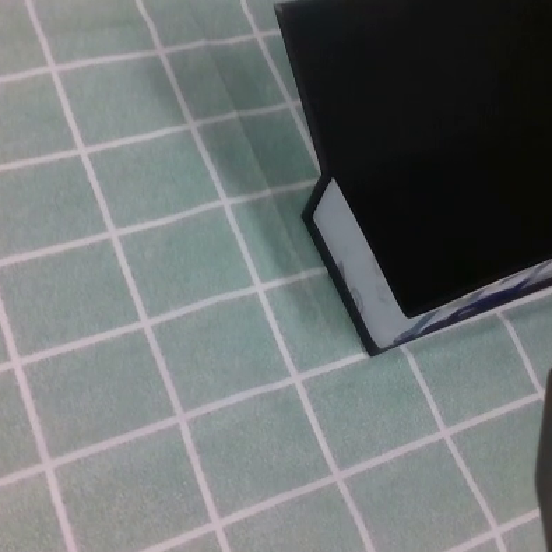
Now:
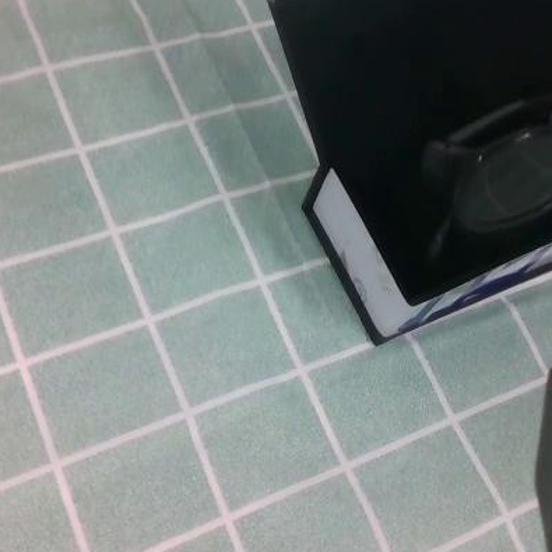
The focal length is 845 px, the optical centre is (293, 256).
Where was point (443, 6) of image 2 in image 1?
[448, 21]
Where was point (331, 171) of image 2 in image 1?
[333, 181]
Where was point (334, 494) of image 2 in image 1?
[325, 503]
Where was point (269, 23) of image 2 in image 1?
[274, 32]
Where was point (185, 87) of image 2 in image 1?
[188, 92]
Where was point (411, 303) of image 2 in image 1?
[408, 315]
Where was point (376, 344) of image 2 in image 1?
[371, 355]
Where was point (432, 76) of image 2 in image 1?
[435, 90]
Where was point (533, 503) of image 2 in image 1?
[521, 519]
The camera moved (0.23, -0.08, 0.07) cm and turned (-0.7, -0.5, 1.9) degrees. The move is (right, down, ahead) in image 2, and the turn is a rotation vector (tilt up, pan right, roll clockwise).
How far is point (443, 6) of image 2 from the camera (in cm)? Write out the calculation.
Match in image 1: (448, 21)
Lens distortion: small
Without the rotation = (448, 21) rotated by (0.7, 0.5, -1.9) degrees = (448, 4)
Shift in x = 448 − 443 = 5 px, too small to triangulate
Estimated depth ≈ 34.4 cm
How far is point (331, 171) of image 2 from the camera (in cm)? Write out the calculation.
Match in image 1: (333, 181)
Lens distortion: small
Without the rotation = (333, 181) rotated by (0.7, 0.5, -1.9) degrees = (338, 169)
Shift in x = 338 − 331 = 7 px, too small to triangulate
Estimated depth ≈ 32.6 cm
